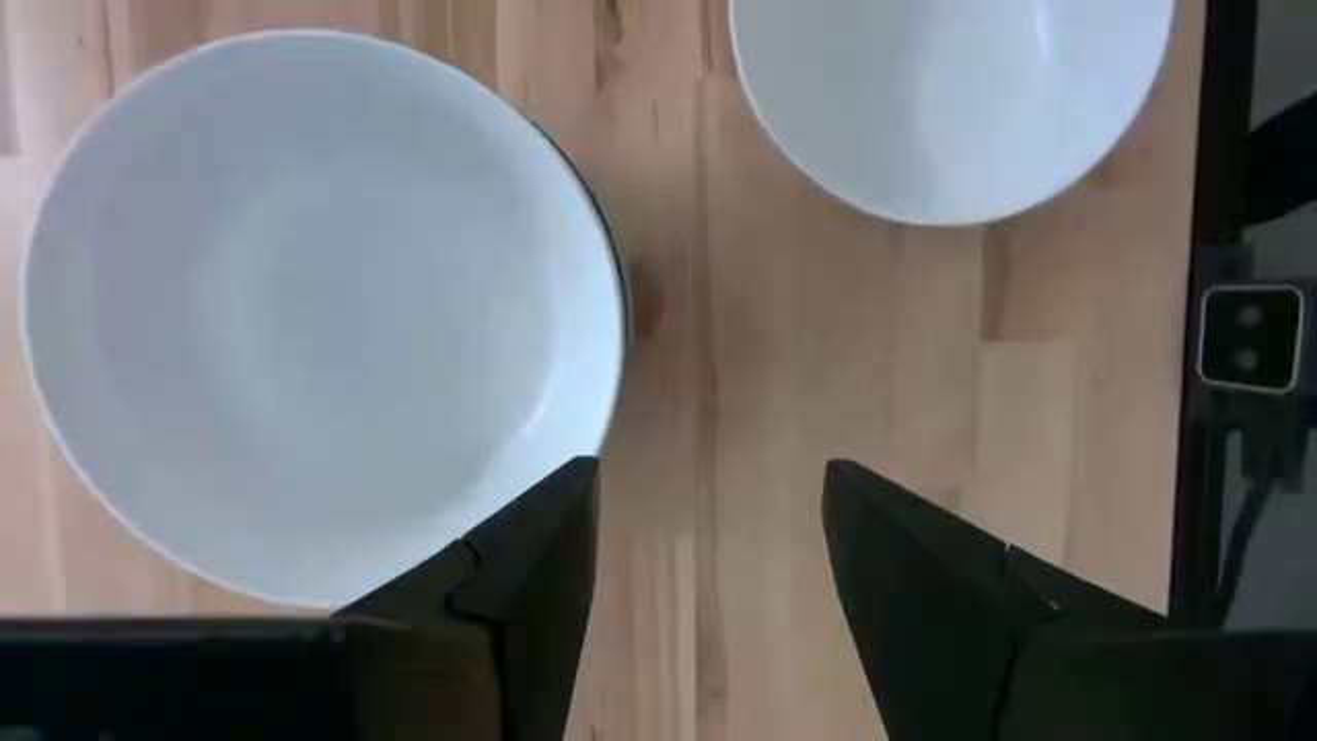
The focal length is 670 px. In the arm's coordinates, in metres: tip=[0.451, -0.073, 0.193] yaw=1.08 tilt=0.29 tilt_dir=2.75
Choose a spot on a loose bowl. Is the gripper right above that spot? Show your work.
Loose bowl: at (949, 103)
Spot straight below the gripper: (699, 393)
Offset right in the image ≈ 0.108 m
Offset up in the image ≈ 0.126 m
Image right, in the arm's axes = (cos(yaw), sin(yaw)) = (cos(1.08), sin(1.08)) = (0.471, 0.882)
Image up, in the arm's axes = (-sin(yaw), cos(yaw)) = (-0.882, 0.471)
Move = offset right × image right + offset up × image up = 0.108 × (0.471, 0.882) + 0.126 × (-0.882, 0.471) = (-0.060, 0.155) m
Target = tip + move = (0.451, -0.073) + (-0.060, 0.155) = (0.391, 0.082) m
Distance to move = √((-0.060)² + 0.155²) = 0.166 m
Lined up (within 0.02 m)? 0.166 ≥ 0.02, so no
